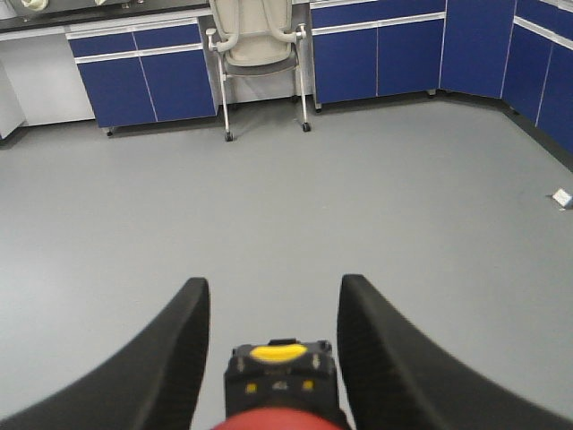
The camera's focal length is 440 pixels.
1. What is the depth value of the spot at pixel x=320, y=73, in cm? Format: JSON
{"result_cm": 276}
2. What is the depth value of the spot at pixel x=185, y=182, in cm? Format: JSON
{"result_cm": 232}
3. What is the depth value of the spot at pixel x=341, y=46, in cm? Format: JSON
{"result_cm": 267}
